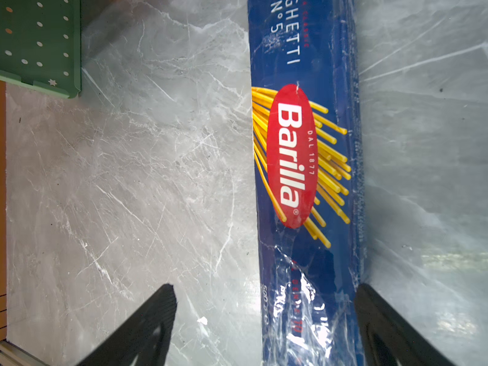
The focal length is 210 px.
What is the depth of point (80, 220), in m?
0.333
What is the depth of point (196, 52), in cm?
22.4
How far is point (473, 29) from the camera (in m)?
0.121
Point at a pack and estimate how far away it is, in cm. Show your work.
Location: (301, 159)
Edges: (256, 185), (362, 180)
Apparent size = √((362 − 256)² + (185 − 180)²) = 106 px
Physical size ≈ 6.7 cm
Distance = focal length × physical size / apparent size = 210 × 6.7 / 106 = 13.3 cm
